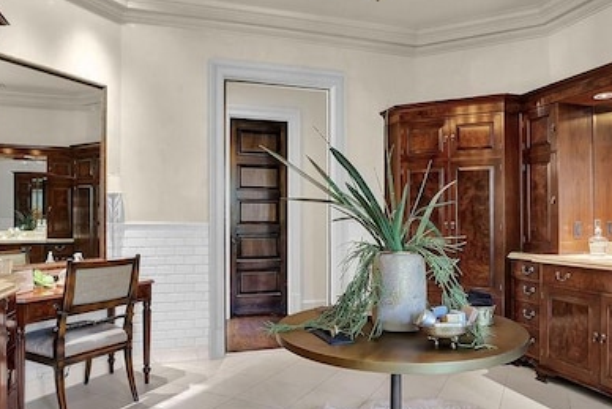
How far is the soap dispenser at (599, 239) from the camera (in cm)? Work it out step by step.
Endpoints: (599, 219), (593, 254)
Real span ~ 27.0 cm
Span in the image = sqrt((599 - 593)**2 + (254 - 219)**2) = 36 px
Focal length ~ 480 px
Depth = focal length * real span / span in the image = 480 * 27.0 / 36 = 360.0 cm
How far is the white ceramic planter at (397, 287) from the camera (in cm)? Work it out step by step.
Endpoints: (401, 251), (401, 332)
Real span ~ 30.6 cm
Span in the image = 332 - 251 = 81 px
Depth = focal length * real span / span in the image = 480 * 30.6 / 81 = 181.3 cm
